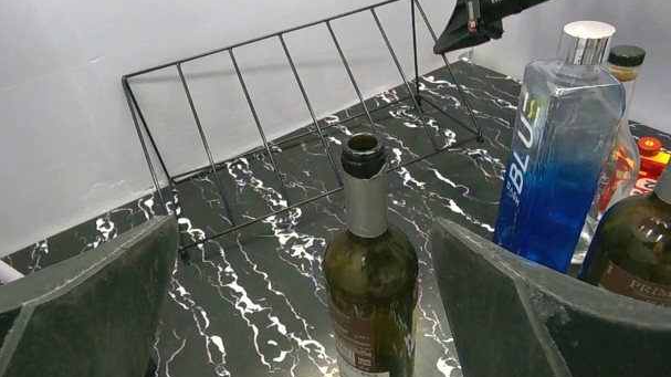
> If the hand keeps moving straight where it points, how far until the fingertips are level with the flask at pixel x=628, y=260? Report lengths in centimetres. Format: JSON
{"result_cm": 7.0}
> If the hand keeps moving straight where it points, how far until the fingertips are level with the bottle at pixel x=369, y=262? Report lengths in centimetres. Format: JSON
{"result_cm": 6.8}
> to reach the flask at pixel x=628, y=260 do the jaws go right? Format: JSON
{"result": true}
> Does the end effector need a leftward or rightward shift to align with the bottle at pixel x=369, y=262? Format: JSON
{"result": "right"}
